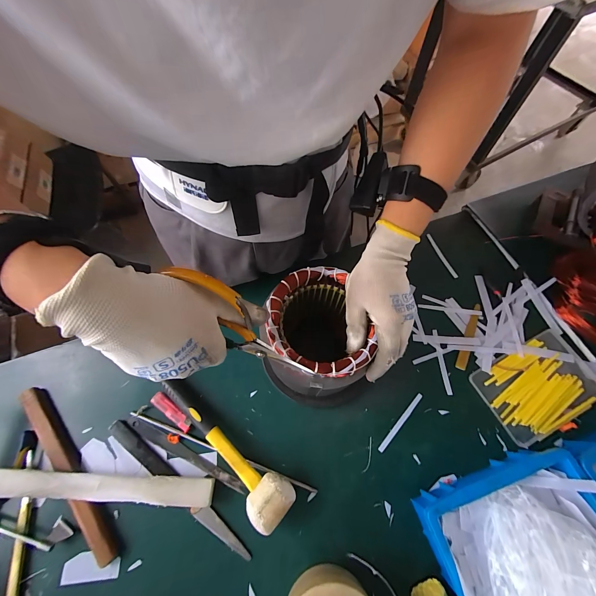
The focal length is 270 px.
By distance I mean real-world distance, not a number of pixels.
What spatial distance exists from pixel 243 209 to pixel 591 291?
596mm

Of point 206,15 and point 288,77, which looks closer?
point 206,15

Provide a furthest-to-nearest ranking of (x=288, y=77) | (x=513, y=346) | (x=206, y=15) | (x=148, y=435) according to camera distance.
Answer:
(x=513, y=346)
(x=148, y=435)
(x=288, y=77)
(x=206, y=15)

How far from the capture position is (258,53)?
0.531ft

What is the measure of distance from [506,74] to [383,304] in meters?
0.234

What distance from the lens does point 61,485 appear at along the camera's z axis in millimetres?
364

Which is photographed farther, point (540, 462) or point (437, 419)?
point (437, 419)

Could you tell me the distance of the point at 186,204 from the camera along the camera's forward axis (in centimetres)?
35.0

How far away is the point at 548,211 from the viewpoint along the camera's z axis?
0.557 metres

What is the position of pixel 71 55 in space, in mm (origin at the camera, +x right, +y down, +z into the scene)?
(-127, -136, 153)

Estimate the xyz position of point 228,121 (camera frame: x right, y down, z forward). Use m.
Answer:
(-0.053, -0.134, 0.207)

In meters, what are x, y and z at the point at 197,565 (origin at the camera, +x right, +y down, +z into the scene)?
(-0.132, 0.354, 0.361)

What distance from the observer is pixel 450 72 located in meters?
0.260

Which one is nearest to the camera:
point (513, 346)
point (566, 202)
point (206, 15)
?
point (206, 15)

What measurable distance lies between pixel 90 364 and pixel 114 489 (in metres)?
0.211

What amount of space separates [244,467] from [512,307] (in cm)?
53.6

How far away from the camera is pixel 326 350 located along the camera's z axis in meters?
0.473

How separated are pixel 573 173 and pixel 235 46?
748mm

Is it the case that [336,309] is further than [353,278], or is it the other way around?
[336,309]

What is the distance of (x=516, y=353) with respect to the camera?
0.461 meters

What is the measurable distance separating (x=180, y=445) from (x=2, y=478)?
22.8cm

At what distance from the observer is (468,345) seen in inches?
18.61

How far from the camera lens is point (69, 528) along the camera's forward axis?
0.372 metres
